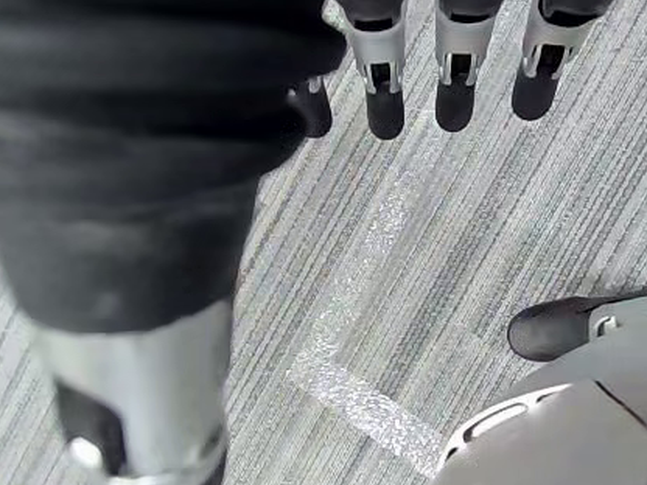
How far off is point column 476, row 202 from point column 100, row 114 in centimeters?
about 55.5cm

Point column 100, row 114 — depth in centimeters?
about 5.2cm

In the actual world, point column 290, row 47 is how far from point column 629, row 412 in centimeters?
about 15.3cm

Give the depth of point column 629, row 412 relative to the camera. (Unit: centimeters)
about 14.3cm

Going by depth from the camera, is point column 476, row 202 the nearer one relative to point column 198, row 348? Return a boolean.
false

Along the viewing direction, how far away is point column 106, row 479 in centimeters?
about 7.8cm

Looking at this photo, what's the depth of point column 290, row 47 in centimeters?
about 5.7cm

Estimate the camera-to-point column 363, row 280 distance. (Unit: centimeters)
about 61.2cm

